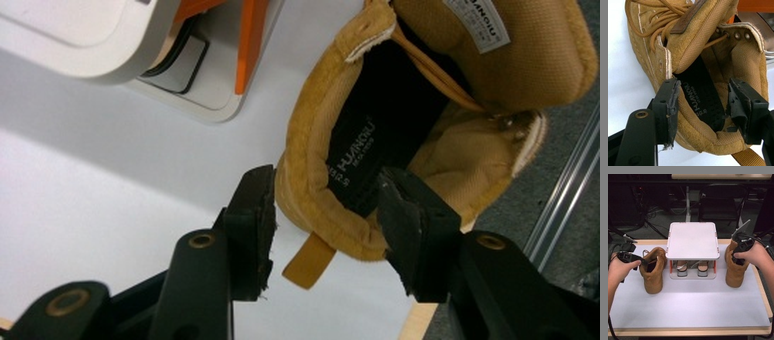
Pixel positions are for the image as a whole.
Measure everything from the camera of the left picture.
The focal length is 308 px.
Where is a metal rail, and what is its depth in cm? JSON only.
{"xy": [566, 191], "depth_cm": 90.9}
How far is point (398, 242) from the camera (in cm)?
8.4
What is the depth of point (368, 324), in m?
0.29
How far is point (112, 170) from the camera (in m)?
0.27
